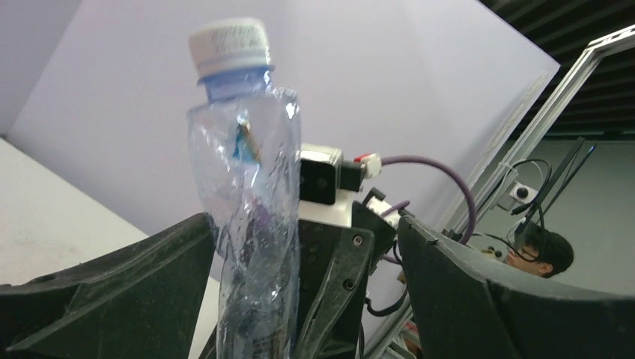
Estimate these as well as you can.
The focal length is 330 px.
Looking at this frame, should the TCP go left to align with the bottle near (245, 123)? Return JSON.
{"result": true}

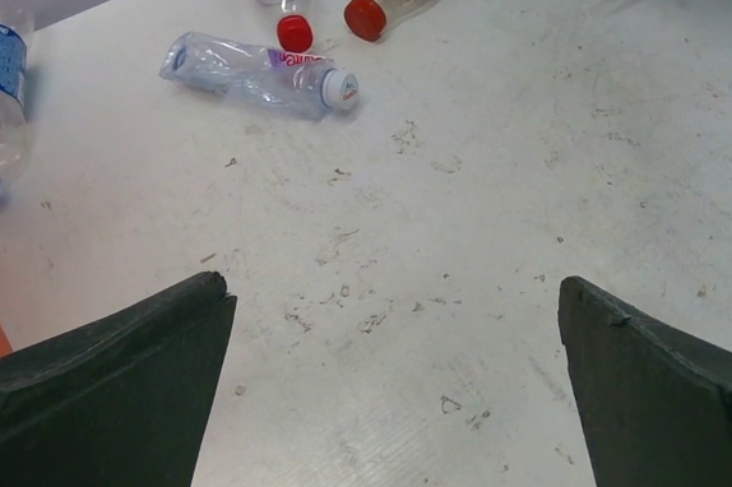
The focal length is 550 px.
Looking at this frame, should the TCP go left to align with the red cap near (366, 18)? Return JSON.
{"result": true}

